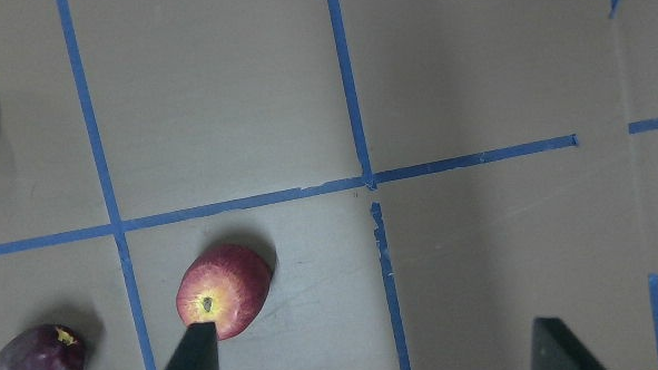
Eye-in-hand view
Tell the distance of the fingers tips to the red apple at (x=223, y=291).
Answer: Around 0.284 metres to the red apple at (x=223, y=291).
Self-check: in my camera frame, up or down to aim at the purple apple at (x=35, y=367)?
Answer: Down, in the camera frame.
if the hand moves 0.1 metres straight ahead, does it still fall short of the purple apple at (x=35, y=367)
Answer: Yes.
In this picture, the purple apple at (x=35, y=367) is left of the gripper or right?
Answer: For the purple apple at (x=35, y=367), it's left.
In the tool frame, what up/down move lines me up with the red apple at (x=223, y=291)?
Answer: Move the gripper 0.089 metres down.
